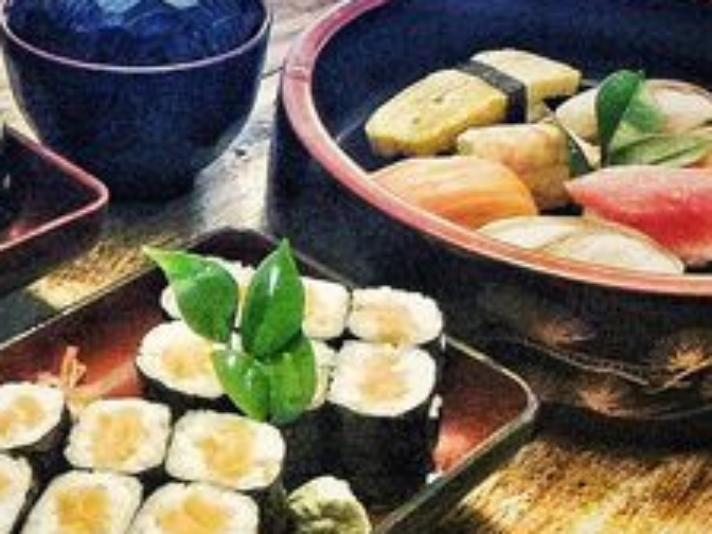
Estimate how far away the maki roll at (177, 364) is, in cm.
39.9
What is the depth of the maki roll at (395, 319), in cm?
41.7
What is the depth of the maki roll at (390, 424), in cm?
38.9
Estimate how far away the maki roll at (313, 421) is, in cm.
38.8
